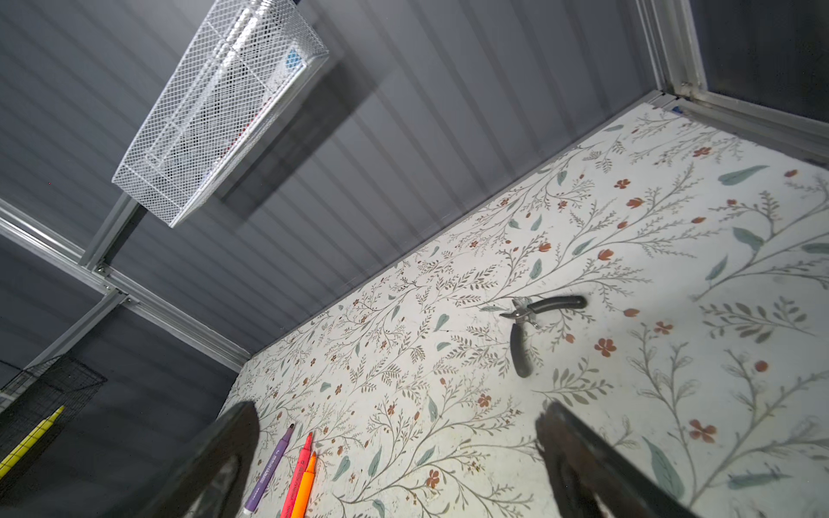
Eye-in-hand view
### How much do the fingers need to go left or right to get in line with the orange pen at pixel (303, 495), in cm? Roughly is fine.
13 cm to the left.

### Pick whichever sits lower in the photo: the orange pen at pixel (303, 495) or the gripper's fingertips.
The orange pen at pixel (303, 495).

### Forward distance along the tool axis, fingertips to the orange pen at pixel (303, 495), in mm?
150 mm.

